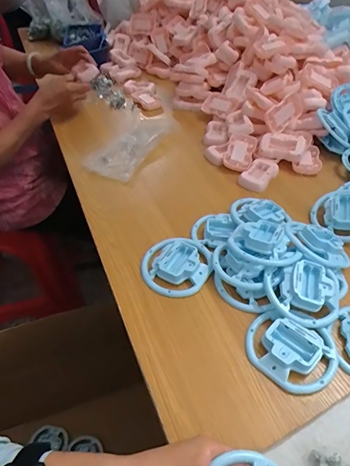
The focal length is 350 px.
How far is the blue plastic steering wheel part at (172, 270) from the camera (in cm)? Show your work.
Endpoints: (140, 267), (212, 267)
Physical size ≈ 10.4 cm
Size in the image = 212 - 140 = 72 px
Distance from the camera = focal length × physical size / size in the image = 350 × 10.4 / 72 = 50.6 cm
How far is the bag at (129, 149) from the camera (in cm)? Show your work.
Endpoints: (98, 174), (172, 120)
Physical size ≈ 19.9 cm
Size in the image = √((172 - 98)² + (174 - 120)²) = 92 px
Distance from the camera = focal length × physical size / size in the image = 350 × 19.9 / 92 = 75.7 cm
